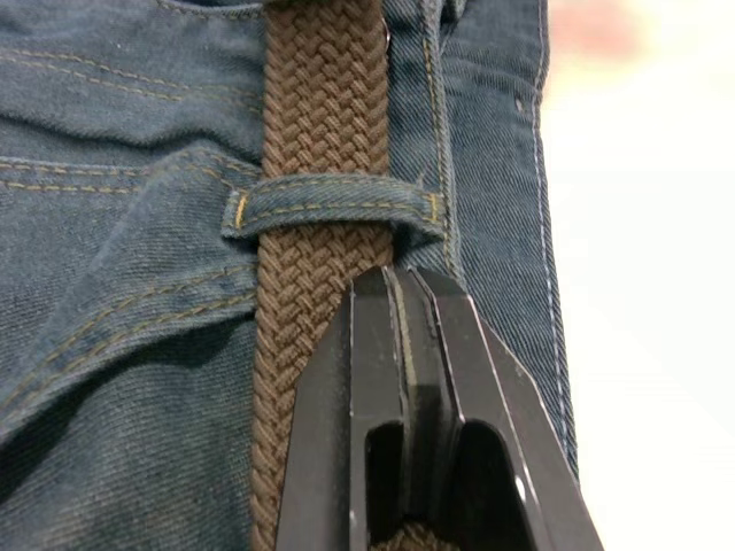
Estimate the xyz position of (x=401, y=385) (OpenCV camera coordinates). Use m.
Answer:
(0.005, 0.015, 0.060)

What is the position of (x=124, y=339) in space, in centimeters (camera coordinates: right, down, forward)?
(-4.2, 1.2, 7.9)

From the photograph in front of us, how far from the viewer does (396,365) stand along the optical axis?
0.205ft

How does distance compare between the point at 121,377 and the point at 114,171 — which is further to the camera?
the point at 114,171

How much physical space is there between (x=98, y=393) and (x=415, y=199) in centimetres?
7.0

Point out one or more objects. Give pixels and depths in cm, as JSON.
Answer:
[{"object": "belt", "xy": [323, 115], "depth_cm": 10.2}]

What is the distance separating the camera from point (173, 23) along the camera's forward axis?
13.0 cm

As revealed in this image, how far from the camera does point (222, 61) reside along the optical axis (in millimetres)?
129

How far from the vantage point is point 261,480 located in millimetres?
73

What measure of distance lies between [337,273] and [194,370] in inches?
1.28

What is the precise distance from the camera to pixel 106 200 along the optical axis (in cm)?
10.9

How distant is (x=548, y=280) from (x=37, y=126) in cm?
13.4

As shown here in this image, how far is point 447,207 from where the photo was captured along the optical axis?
0.101m

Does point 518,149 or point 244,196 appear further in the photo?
point 518,149

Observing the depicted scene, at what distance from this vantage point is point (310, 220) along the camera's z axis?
0.093 meters

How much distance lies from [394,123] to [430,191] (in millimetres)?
22

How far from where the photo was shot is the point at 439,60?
0.115 meters

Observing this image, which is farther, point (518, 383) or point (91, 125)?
point (91, 125)
